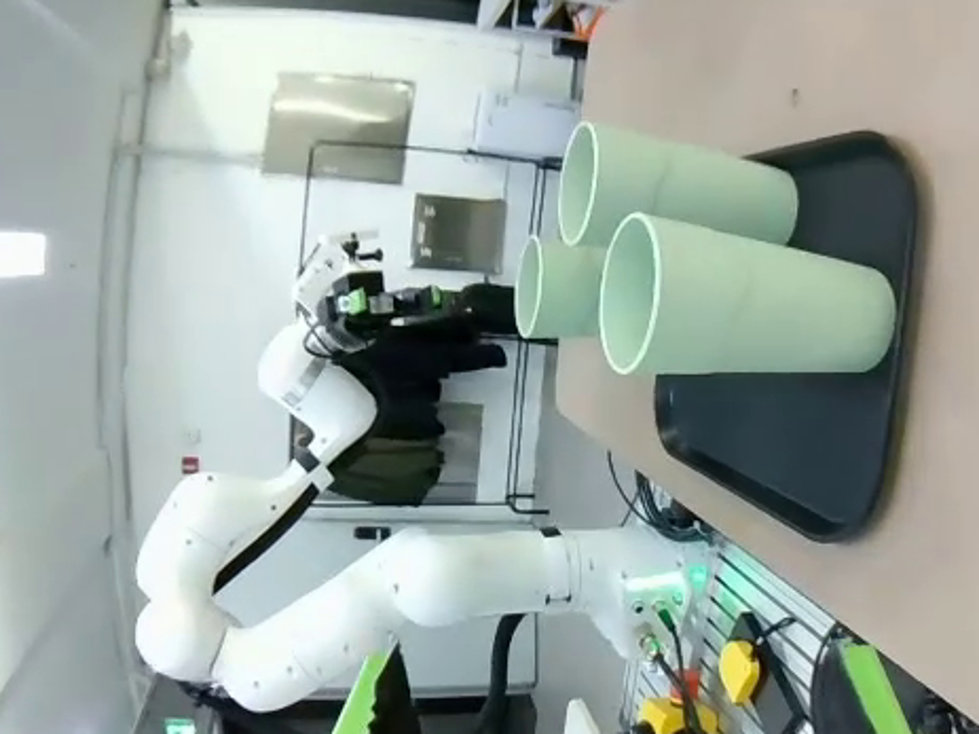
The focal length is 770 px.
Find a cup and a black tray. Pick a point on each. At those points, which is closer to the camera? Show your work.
Cup: pixel (622, 172), depth: about 46.8 cm
Black tray: pixel (796, 443), depth: about 53.0 cm
Comparison: 46.8 < 53.0
Closer: cup
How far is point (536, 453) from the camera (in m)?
4.593
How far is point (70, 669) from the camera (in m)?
2.857
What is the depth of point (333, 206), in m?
3.887
